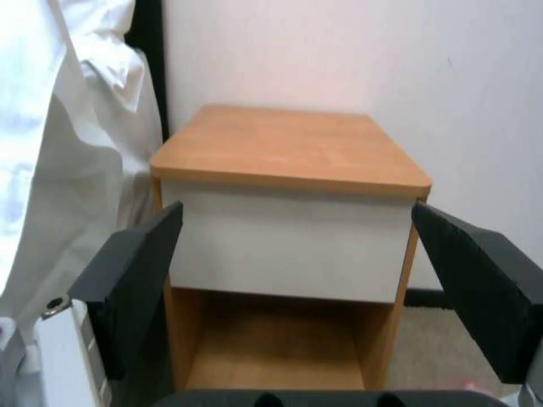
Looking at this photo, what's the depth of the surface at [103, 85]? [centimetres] 39.9
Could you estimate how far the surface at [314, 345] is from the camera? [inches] 25.4
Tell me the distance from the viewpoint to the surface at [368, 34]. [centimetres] 61.3
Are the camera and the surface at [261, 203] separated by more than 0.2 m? Yes.
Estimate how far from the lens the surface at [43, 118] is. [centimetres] 14.8
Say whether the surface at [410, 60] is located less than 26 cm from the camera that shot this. No.
